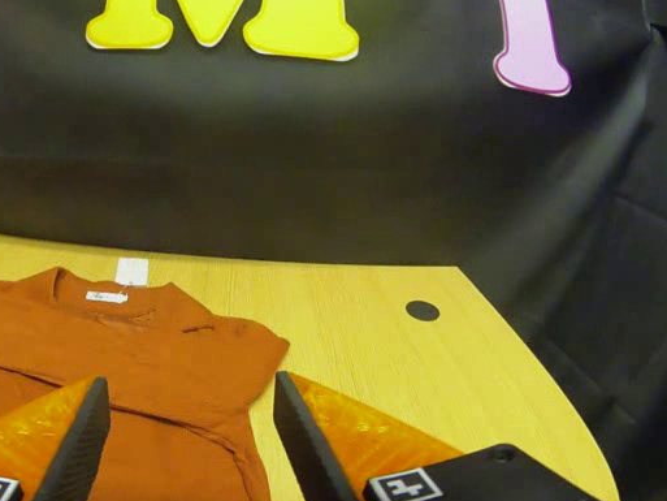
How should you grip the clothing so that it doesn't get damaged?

Pinch the fabric gently, without snagging it.

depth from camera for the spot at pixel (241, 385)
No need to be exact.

Looking through the camera, the spot at pixel (241, 385) is about 0.42 m away.

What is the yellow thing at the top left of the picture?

It is the lower part of a big yellow letter, probably an M, on the black backdrop.

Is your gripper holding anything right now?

No, the jaws are open and there is nothing between them being gripped.

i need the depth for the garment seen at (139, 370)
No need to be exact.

The scene depth at the garment seen at (139, 370) is 0.39 m.

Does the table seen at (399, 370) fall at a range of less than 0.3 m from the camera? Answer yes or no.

no

